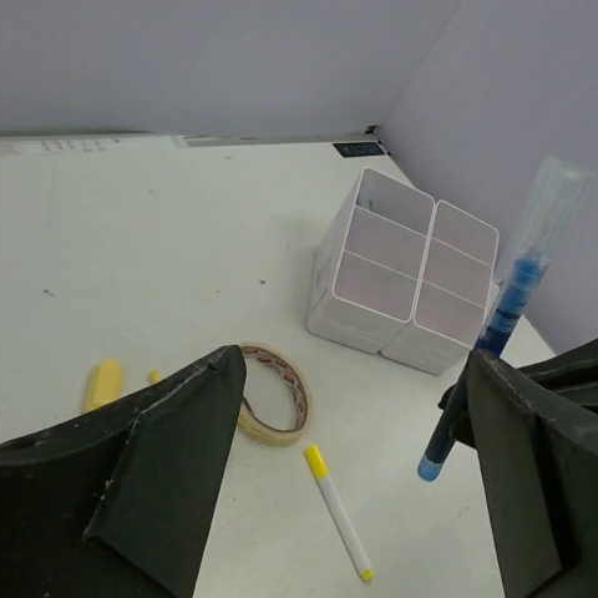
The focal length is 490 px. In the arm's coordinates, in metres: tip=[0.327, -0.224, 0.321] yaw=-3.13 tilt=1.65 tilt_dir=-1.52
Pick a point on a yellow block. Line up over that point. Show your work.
Yellow block: at (104, 391)
Spot straight below the gripper: (154, 591)
Offset right in the picture ≈ -0.083 m
Offset up in the picture ≈ 0.124 m
Picture right, in the arm's axes = (cos(yaw), sin(yaw)) = (cos(-3.13), sin(-3.13)) = (-1.000, -0.012)
Picture up, in the arm's axes = (-sin(yaw), cos(yaw)) = (0.012, -1.000)
Move = offset right × picture right + offset up × picture up = -0.083 × (-1.000, -0.012) + 0.124 × (0.012, -1.000) = (0.084, -0.123) m
New position = tip + move = (0.327, -0.224) + (0.084, -0.123) = (0.411, -0.347) m
Length of the move = √(0.084² + (-0.123)²) = 0.149 m
Lined up already (within 0.02 m)? 0.149 ≥ 0.02, so no
